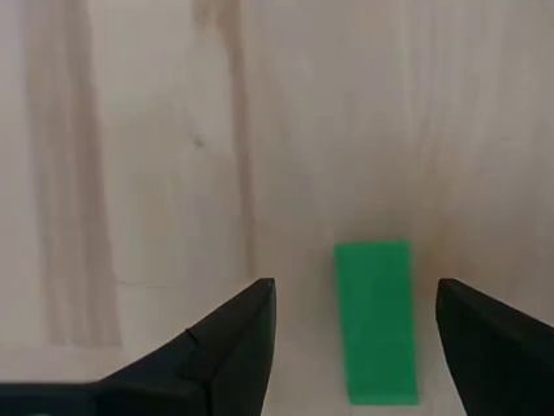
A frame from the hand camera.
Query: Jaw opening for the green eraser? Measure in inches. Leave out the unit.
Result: 0.8
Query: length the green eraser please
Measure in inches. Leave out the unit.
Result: 1.8
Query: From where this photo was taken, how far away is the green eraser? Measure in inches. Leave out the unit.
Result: 4.5
